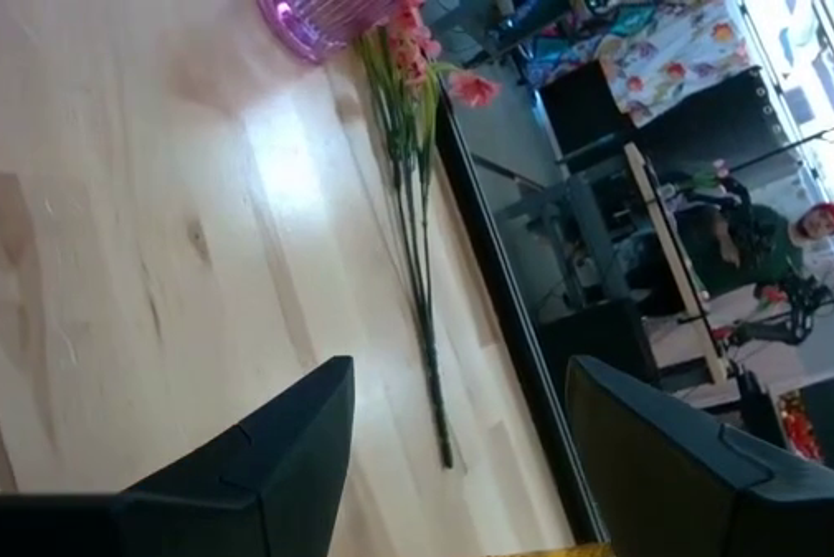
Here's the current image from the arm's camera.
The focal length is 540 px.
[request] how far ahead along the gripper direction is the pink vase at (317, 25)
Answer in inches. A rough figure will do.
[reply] Around 10 inches forward.
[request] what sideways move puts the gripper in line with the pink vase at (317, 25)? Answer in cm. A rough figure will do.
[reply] Just about 7 centimeters to the left.
